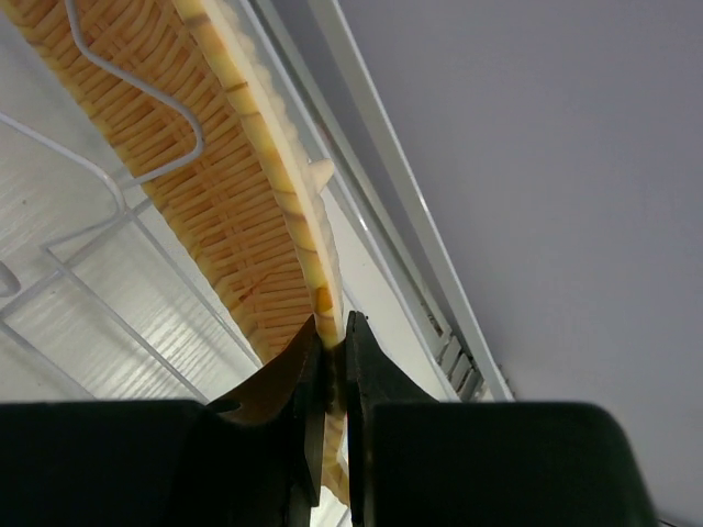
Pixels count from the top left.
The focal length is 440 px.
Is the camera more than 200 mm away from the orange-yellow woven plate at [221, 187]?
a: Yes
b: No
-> b
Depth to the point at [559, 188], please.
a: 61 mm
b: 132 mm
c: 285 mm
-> c
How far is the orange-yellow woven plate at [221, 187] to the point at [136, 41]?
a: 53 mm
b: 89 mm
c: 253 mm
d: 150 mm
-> a
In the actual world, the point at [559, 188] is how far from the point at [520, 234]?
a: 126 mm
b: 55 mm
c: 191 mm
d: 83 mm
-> b
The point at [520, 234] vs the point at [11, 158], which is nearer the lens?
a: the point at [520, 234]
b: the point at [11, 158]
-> b
